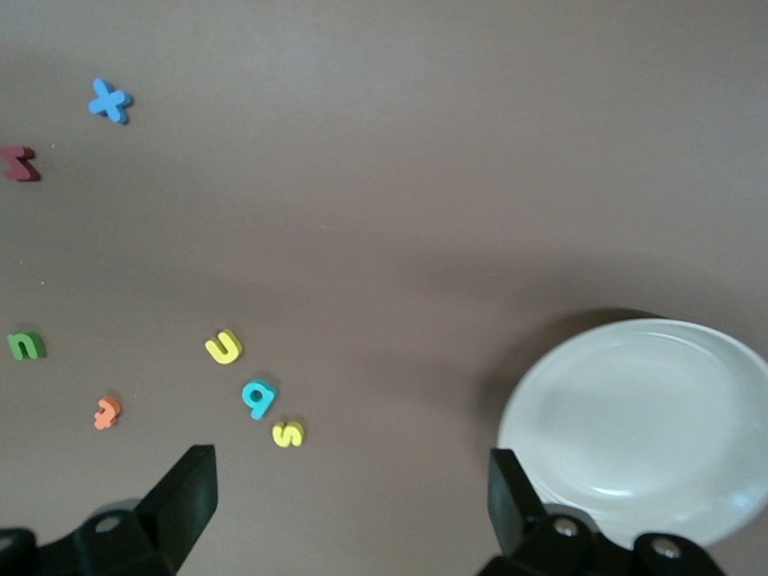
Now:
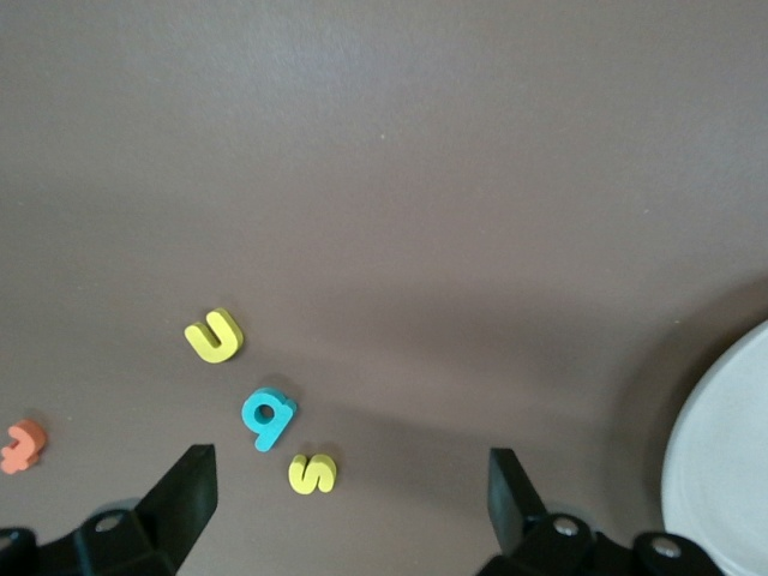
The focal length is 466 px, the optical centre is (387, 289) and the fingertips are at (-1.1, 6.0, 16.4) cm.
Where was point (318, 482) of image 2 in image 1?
[291, 439]
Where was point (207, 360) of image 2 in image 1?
[219, 362]
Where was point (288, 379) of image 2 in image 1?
[272, 373]
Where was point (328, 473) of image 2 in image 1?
[297, 433]
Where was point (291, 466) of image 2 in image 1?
[273, 429]
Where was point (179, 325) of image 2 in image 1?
[201, 340]
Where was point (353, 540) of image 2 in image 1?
[317, 477]
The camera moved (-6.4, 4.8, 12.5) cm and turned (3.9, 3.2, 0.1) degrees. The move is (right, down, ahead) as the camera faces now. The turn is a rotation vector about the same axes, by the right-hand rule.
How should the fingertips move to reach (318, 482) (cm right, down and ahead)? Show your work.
Match in image 1: (291, 439)
Lens distortion: small
Corrected for the turn = (291, 439) rotated by (-3.9, -3.2, -0.1) degrees = (261, 477)
Disparity in x = 261 - 318 = -57 px
Pixels from centre = 261 - 387 = -126 px
Depth = (focal length * move right - pixels from centre * move ahead) / disparity = (466 * (-6.4) - (-126) * 12.5) / (-57) = (-2982.4 - (-1575)) / (-57) = -1407.4 / (-57) = 24.7 cm
Right of the camera = (x - centre x) * depth / focal length = (318 - 387) * 24.7 / 466 = -3.7 cm
Down from the camera = (y - centre y) * depth / focal length = (482 - 289) * 24.7 / 466 = 10.2 cm
Offset = (right, down, depth) - fingertips = (-3.7, 10.2, 24.7) - (-1.1, 6.0, 16.4) = (-2.6, 4.2, 8.3) cm
Between the fingers? no
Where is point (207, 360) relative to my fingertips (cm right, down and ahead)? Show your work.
Match in image 1: (219, 362)
Lens distortion: small
Corrected for the turn = (219, 362) rotated by (-3.9, -3.2, -0.1) degrees = (187, 397)
Disparity in y = 397 - 360 = 37 px
Pixels from centre = 397 - 289 = 108 px
Depth = (focal length * move down - pixels from centre * move ahead) / disparity = (466 * 4.8 - 108 * 12.5) / 37 = (2236.8 - 1350) / 37 = 886.8 / 37 = 24.0 cm
Right of the camera = (x - centre x) * depth / focal length = (207 - 387) * 24.0 / 466 = -9.3 cm
Down from the camera = (y - centre y) * depth / focal length = (360 - 289) * 24.0 / 466 = 3.7 cm
Offset = (right, down, depth) - fingertips = (-9.3, 3.7, 24.0) - (-1.1, 6.0, 16.4) = (-8.2, -2.3, 7.6) cm
Between the fingers? no
